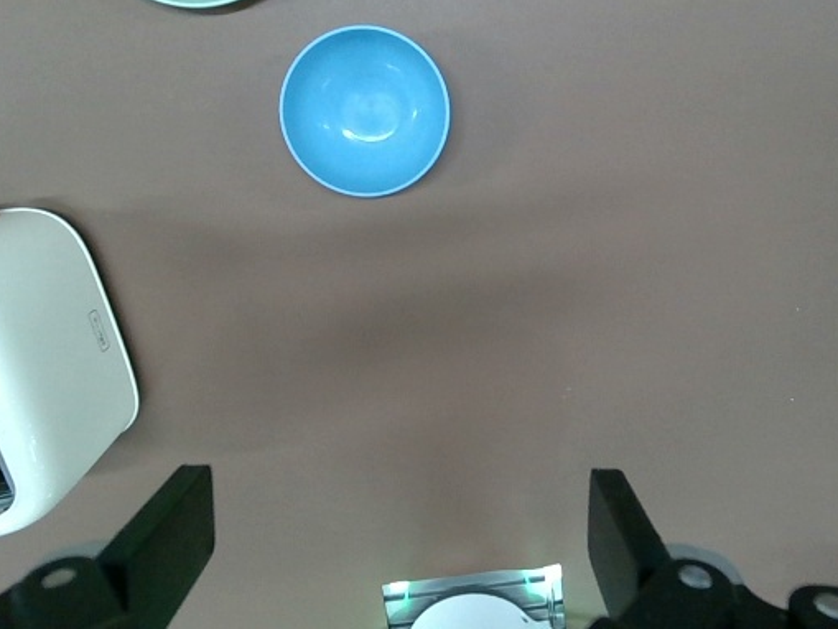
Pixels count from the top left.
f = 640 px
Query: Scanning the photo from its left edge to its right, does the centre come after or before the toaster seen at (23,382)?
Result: After.
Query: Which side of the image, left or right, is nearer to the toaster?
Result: Left.
